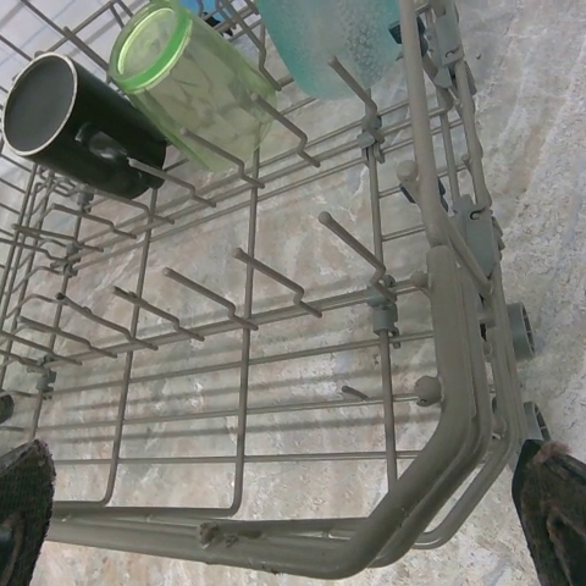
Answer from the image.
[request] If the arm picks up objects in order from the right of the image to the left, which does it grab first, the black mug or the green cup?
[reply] The green cup.
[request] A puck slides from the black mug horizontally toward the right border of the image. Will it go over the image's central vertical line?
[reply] Yes.
